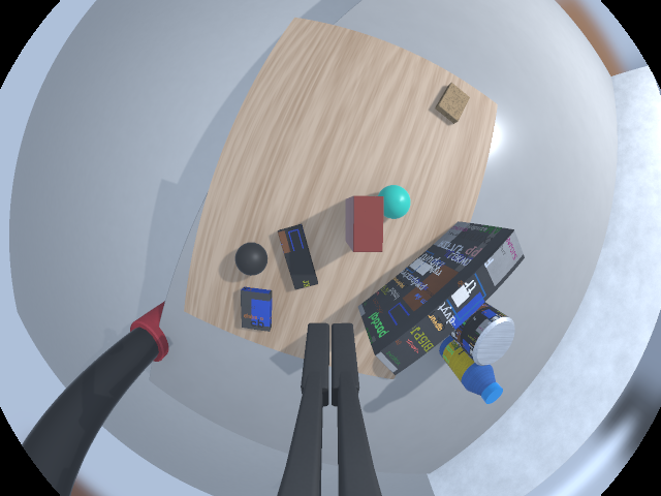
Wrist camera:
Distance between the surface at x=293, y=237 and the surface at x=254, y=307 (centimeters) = 11.3
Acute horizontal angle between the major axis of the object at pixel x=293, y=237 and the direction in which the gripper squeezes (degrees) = 75
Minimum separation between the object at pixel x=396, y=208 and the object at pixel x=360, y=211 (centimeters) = 0.7
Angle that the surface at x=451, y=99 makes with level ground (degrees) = 0
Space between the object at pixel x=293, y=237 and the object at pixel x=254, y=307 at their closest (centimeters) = 3.4
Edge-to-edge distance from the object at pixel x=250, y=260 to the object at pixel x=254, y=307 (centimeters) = 2.6
